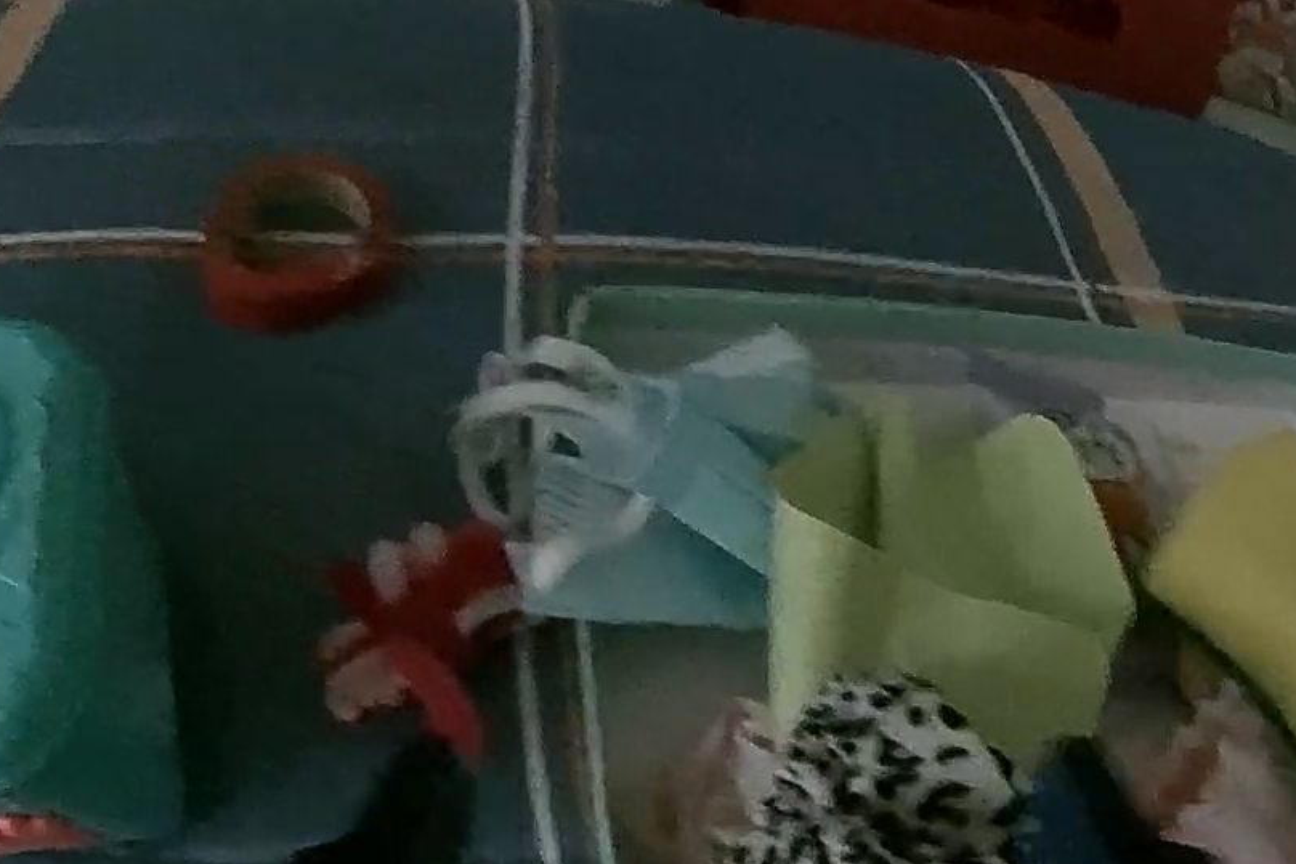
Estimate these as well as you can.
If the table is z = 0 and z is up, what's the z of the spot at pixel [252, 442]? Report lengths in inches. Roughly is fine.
It's 0 inches up.
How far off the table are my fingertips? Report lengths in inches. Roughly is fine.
The drop is 3 inches.
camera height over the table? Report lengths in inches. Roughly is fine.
It's 8 inches up.
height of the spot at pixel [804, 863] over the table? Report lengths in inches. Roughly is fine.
It's 2 inches up.
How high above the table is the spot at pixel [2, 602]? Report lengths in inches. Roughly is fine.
It's 3 inches up.
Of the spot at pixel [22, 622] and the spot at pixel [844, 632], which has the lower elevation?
It's the spot at pixel [844, 632].
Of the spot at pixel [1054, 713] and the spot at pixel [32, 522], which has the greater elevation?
It's the spot at pixel [32, 522].
